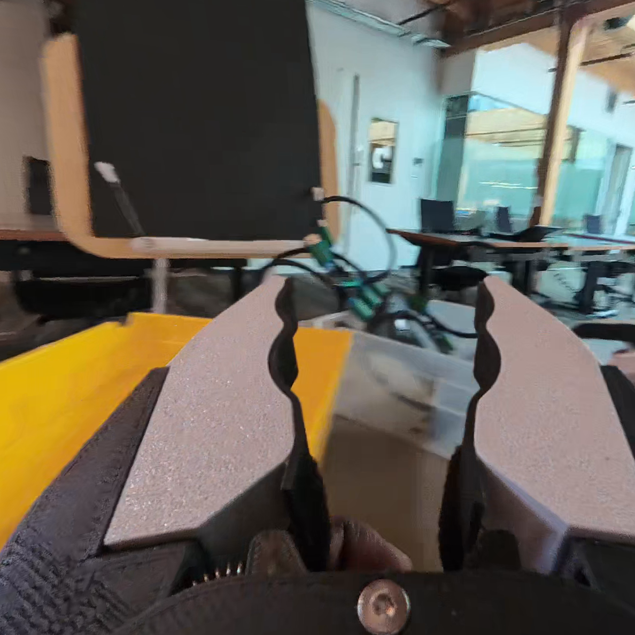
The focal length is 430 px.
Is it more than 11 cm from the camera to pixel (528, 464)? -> no
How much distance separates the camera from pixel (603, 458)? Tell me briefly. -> I'd estimate 6.4 cm.
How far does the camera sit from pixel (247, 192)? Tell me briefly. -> That's 57.2 cm.
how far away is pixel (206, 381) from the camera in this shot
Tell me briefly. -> It's about 9.2 cm away.
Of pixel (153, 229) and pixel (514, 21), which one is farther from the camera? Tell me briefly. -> My answer is pixel (514, 21).
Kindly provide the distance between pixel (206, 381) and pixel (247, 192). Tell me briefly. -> ~51.4 cm
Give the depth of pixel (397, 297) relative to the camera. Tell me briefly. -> About 54.7 cm.
